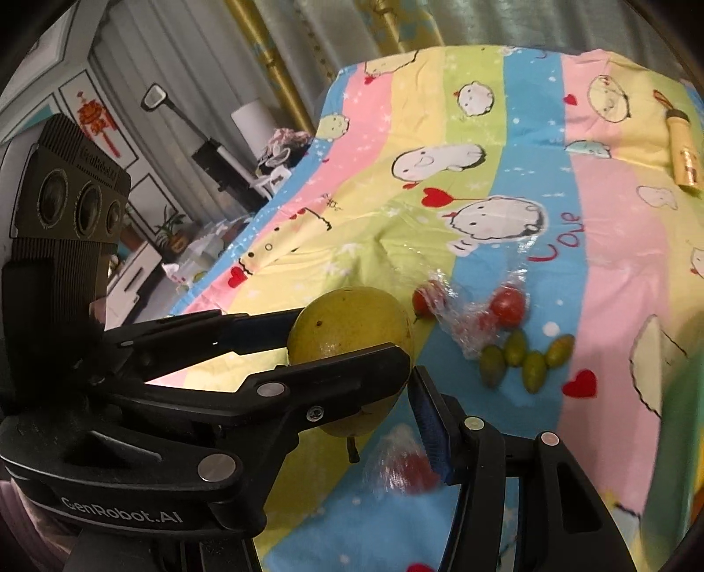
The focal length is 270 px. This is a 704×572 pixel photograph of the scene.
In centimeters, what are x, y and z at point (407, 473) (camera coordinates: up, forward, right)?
(-10.1, 13.5, 3.4)

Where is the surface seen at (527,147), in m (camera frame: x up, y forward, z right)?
(0.251, 0.319, 0.287)

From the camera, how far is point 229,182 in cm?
111.6

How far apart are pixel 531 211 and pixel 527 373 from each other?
0.556 feet

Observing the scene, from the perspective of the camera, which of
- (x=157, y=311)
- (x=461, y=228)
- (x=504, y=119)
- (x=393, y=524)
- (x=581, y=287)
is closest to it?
(x=393, y=524)

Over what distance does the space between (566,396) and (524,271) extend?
0.10 metres

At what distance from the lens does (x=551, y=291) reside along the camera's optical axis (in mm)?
163

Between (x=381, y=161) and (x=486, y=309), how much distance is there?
0.36m

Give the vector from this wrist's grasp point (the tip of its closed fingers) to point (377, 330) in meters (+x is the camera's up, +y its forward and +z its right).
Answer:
(0.025, -0.025, 0.009)

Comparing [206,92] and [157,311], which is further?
[157,311]

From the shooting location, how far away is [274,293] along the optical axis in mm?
282

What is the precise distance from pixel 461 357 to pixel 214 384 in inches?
8.94

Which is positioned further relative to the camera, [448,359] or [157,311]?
[157,311]

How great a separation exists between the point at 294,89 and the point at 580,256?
109.0cm

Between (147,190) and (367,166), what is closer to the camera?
(367,166)

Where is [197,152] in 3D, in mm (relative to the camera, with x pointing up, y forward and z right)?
(678, 962, -692)

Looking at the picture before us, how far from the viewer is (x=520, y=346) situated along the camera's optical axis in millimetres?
154

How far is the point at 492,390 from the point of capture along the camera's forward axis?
0.500 ft

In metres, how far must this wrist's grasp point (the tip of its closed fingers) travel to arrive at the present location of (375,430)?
0.06

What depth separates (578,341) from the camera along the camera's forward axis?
0.448 ft

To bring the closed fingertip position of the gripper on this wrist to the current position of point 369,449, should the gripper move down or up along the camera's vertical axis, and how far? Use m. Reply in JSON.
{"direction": "down", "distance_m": 0.057}

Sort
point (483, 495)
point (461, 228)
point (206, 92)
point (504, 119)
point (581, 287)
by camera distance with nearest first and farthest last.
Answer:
1. point (483, 495)
2. point (581, 287)
3. point (461, 228)
4. point (504, 119)
5. point (206, 92)

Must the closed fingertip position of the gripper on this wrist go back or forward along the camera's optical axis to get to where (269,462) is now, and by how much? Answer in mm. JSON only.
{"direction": "back", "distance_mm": 76}

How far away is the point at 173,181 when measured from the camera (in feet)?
5.23

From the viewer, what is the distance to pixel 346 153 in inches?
19.09

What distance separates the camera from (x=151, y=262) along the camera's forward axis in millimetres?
1534

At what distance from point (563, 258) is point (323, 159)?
0.48 metres
